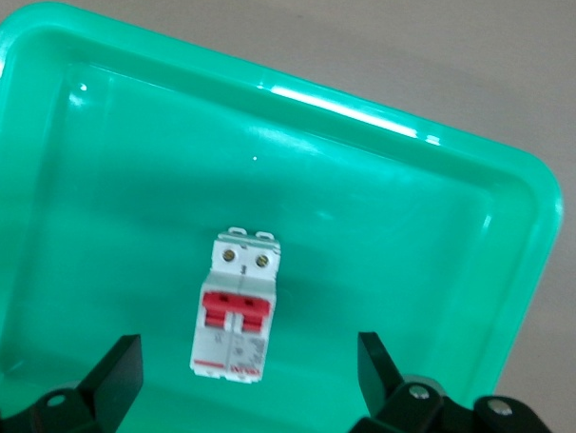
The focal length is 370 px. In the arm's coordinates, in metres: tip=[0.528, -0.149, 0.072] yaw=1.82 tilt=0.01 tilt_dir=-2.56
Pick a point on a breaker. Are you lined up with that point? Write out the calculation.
Breaker: at (237, 304)
Where the gripper would land: (251, 329)
Gap right in the image ≈ -0.006 m
Gap up in the image ≈ 0.014 m
Image right, in the arm's axes = (cos(yaw), sin(yaw)) = (cos(1.82), sin(1.82)) = (-0.247, 0.969)
Image up, in the arm's axes = (-sin(yaw), cos(yaw)) = (-0.969, -0.247)
Move = gap right * image right + gap up * image up = -0.006 * (-0.247, 0.969) + 0.014 * (-0.969, -0.247) = (-0.012, -0.009) m
Target = tip + move = (0.528, -0.149) + (-0.012, -0.009) = (0.516, -0.158) m
Length of the move = sqrt((-0.012)^2 + (-0.009)^2) = 0.015 m
Lined up (within 0.02 m)? 0.015 < 0.02, so yes
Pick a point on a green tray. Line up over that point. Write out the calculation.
Green tray: at (126, 142)
Where the gripper would land: (251, 329)
Gap right in the image ≈ -0.079 m
Gap up in the image ≈ 0.092 m
Image right, in the arm's axes = (cos(yaw), sin(yaw)) = (cos(1.82), sin(1.82)) = (-0.247, 0.969)
Image up, in the arm's axes = (-sin(yaw), cos(yaw)) = (-0.969, -0.247)
Move = gap right * image right + gap up * image up = -0.079 * (-0.247, 0.969) + 0.092 * (-0.969, -0.247) = (-0.070, -0.099) m
Target = tip + move = (0.528, -0.149) + (-0.070, -0.099) = (0.458, -0.248) m
Length of the move = sqrt((-0.070)^2 + (-0.099)^2) = 0.121 m
Already lined up (within 0.02 m)? 0.121 >= 0.02, so no
